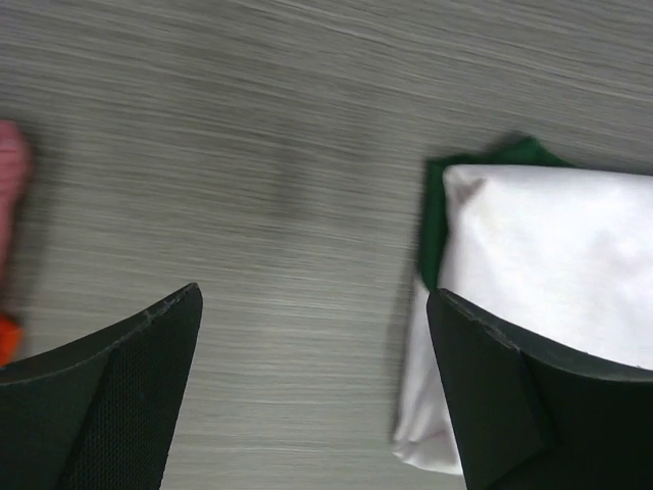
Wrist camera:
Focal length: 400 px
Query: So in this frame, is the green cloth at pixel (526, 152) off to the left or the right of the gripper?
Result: right
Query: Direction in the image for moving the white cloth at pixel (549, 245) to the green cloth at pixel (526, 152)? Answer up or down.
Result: up
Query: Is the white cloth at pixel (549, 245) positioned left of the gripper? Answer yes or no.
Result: no
